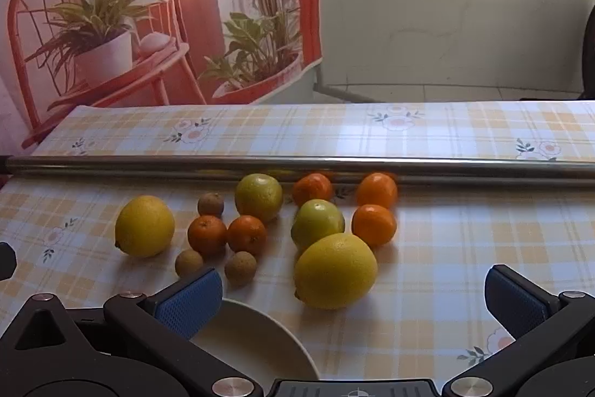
Where the long metal rod at <346, 170> currently is, that's where the fruit at <337, 270> should go; what's the move in the camera's left/right, up/down and forward/back directions? [cm]
Right 0.4 cm, up 7.2 cm and forward 11.8 cm
Is the fruit at <337, 270> more than 3 cm in width? Answer yes or no.
Yes
